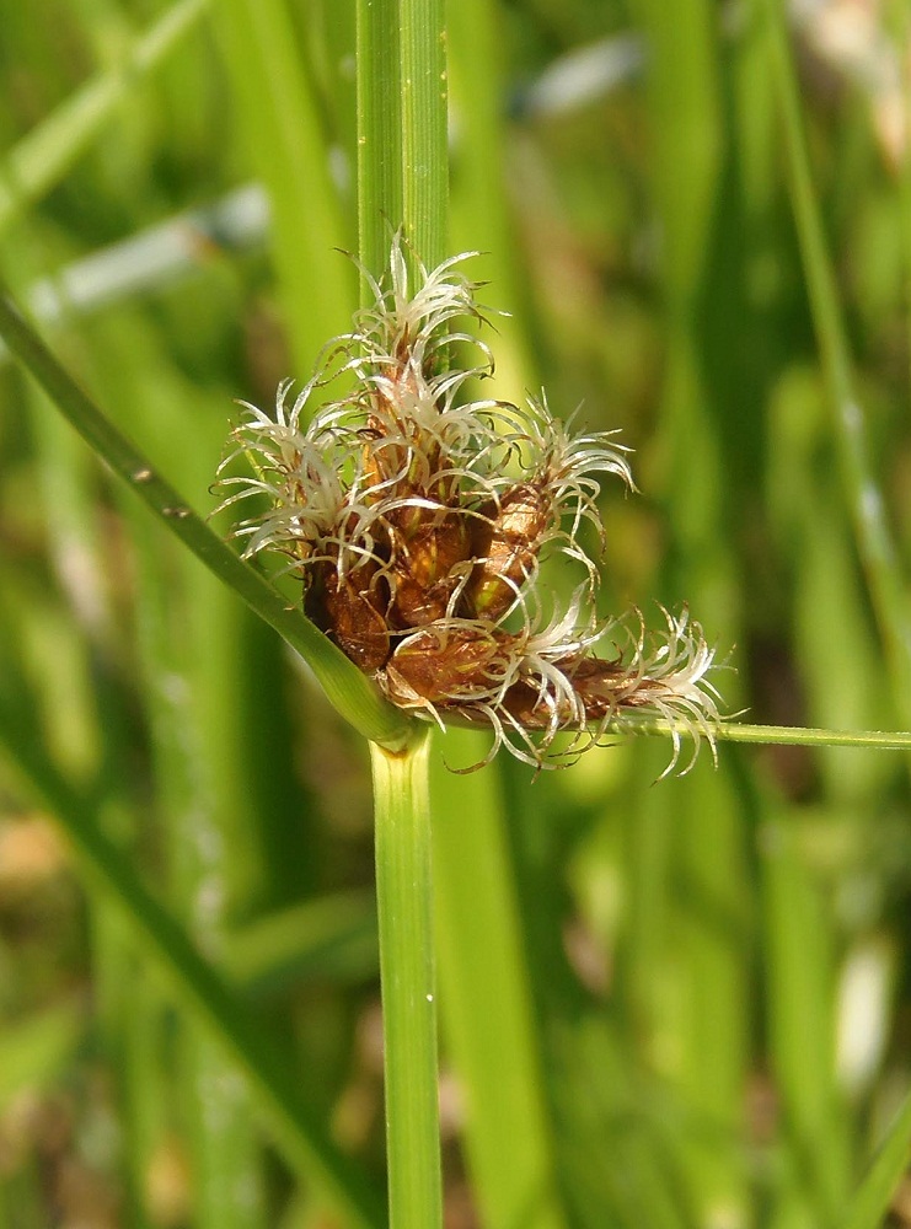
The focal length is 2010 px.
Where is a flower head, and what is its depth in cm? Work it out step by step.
Location: (457, 534)
Opposite edges: (321, 364), (671, 766)
Size in pixels = √((671 - 321)² + (766 - 364)²) = 533 px
True size ≈ 2.8 cm
Depth = focal length × true size / size in pixels = 2010 × 2.8 / 533 = 10.6 cm
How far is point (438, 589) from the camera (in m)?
0.10
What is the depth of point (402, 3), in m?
0.11
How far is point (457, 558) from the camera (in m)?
0.10
